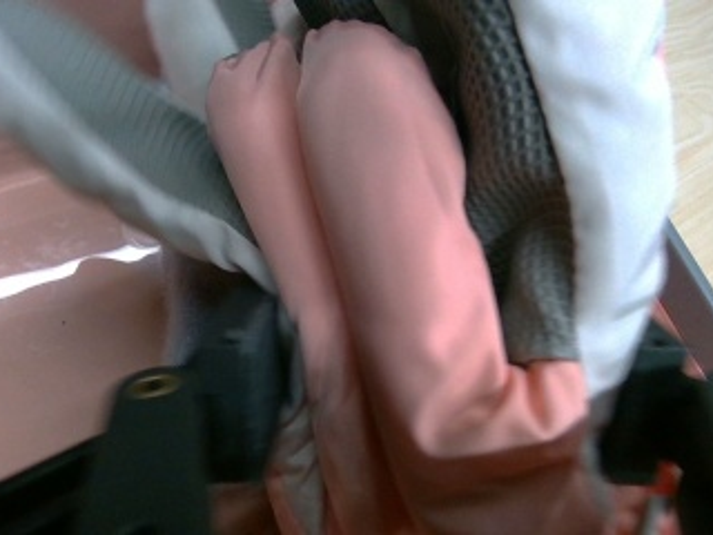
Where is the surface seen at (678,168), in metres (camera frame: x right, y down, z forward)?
(0.198, -0.061, 0.287)

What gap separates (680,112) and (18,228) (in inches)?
14.37

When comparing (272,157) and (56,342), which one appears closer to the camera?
(272,157)

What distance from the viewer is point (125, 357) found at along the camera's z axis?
15.0 cm

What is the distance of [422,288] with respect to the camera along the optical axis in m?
0.063

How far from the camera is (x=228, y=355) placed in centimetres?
7.0

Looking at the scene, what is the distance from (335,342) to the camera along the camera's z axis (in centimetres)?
7.3

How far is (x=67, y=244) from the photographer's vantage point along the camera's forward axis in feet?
0.504

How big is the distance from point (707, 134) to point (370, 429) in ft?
1.154

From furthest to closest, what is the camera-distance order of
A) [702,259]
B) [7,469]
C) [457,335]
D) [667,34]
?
[667,34], [702,259], [7,469], [457,335]

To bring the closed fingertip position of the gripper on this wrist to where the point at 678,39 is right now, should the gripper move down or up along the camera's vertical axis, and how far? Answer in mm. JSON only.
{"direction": "up", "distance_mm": 174}

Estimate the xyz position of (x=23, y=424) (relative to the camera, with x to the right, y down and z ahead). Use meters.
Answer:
(-0.092, 0.044, 0.137)

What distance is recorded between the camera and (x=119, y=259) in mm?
158

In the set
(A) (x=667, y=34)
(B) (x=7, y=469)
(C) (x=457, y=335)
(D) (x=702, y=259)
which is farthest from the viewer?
(A) (x=667, y=34)

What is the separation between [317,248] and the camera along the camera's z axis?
2.87 inches

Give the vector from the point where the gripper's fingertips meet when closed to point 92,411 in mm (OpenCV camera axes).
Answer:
(-91, 34, 30)

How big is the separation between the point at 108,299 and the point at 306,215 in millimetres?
108

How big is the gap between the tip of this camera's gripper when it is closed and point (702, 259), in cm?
24.2

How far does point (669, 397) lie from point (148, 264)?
0.147m

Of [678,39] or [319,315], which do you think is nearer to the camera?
[319,315]

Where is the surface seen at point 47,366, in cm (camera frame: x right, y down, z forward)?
(-8.9, 2.9, 14.3)

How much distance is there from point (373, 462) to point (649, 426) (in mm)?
43

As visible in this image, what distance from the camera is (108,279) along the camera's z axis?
0.508 ft

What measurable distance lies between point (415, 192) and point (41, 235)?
5.41 inches

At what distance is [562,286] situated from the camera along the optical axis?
2.60 inches

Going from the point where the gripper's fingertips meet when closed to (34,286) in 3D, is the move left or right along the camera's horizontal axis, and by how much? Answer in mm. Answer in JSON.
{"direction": "left", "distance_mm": 110}

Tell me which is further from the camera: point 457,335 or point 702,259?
point 702,259
